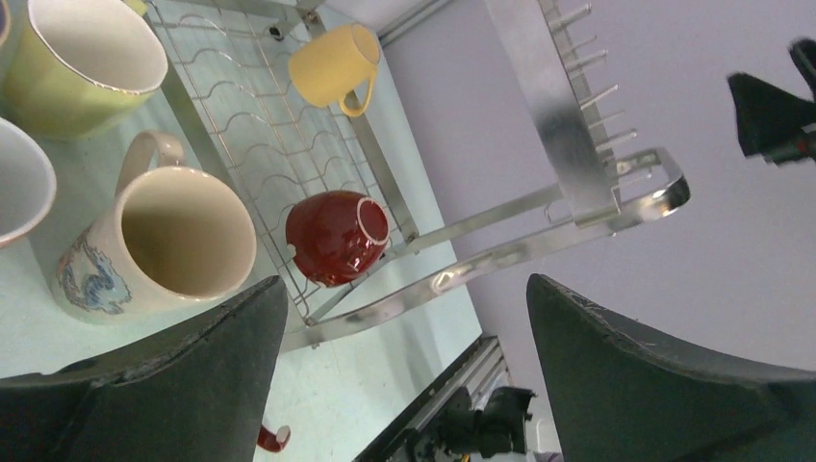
whats the distance to the cream mug @ <160, 257> from the gripper fingers
[centimeters] Leave out the unit. Answer: 30.0
In the left-right direction, how far is the yellow cup @ <335, 62> from the fingers, in centimeters? Leave out the unit. Use signs: + is right. Answer: -9.2
find the forward offset of the yellow cup @ <335, 62> from the fingertips along the gripper's axis
[centimeters] Leave out the unit. Answer: 41.8
